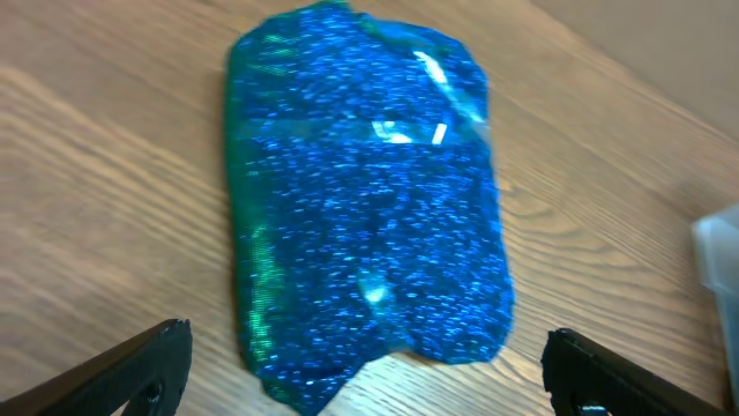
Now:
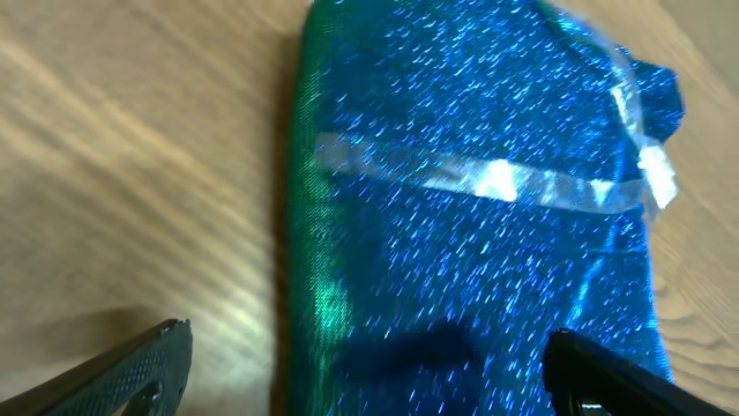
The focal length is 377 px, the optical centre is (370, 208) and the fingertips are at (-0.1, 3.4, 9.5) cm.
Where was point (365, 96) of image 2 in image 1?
[269, 96]
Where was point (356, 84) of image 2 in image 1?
[262, 90]
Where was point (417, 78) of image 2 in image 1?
[302, 82]
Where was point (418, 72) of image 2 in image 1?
[303, 78]
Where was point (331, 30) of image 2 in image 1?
[240, 62]
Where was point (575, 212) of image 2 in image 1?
[427, 145]
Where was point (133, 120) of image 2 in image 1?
[132, 135]
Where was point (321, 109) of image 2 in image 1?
[240, 105]
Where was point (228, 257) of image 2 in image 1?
[196, 205]
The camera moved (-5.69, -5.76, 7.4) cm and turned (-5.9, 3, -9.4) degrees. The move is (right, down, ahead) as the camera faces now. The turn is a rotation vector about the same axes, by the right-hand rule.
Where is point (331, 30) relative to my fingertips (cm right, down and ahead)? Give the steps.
Same point in image 1: (240, 62)
Lens distortion: small
Corrected for the turn = (240, 62) rotated by (5.9, -3, 9.4) degrees = (241, -11)
Disparity in x = 241 − 331 = -90 px
Pixels from centre = 241 − 370 = -129 px
Depth = (focal length × move right − pixels from centre × move ahead) ÷ disparity = (377 × (-5.69) − (-129) × 7.4) ÷ (-90) = (-2145.13 − (-954.6)) ÷ (-90) = -1190.53 ÷ (-90) = 13.2 cm
Right of the camera = (x − centre x) × depth ÷ focal length = (331 − 370) × 13.2 ÷ 377 = -1.4 cm
Down from the camera = (y − centre y) × depth ÷ focal length = (30 − 208) × 13.2 ÷ 377 = -6.2 cm
From the fingertips = (right, down, depth) − fingertips = (-1.4, -6.2, 13.2) − (-0.1, 3.4, 9.5) = (-1.3, -9.6, 3.7) cm
If I closed now, would that point be between the fingertips? no
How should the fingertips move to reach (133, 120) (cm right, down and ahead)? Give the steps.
Same point in image 1: (132, 135)
Lens distortion: small
Corrected for the turn = (132, 135) rotated by (5.9, -3, 9.4) degrees = (115, 48)
Disparity in y = 48 − 120 = -72 px
Pixels from centre = 48 − 208 = -160 px
Depth = (focal length × move down − pixels from centre × move ahead) ÷ disparity = (377 × (-5.76) − (-160) × 7.4) ÷ (-72) = (-2171.52 − (-1184)) ÷ (-72) = -987.52 ÷ (-72) = 13.7 cm
Right of the camera = (x − centre x) × depth ÷ focal length = (133 − 370) × 13.7 ÷ 377 = -8.6 cm
Down from the camera = (y − centre y) × depth ÷ focal length = (120 − 208) × 13.7 ÷ 377 = -3.2 cm
From the fingertips = (right, down, depth) − fingertips = (-8.6, -3.2, 13.7) − (-0.1, 3.4, 9.5) = (-8.5, -6.6, 4.2) cm
If I closed now, would that point be between the fingertips? no
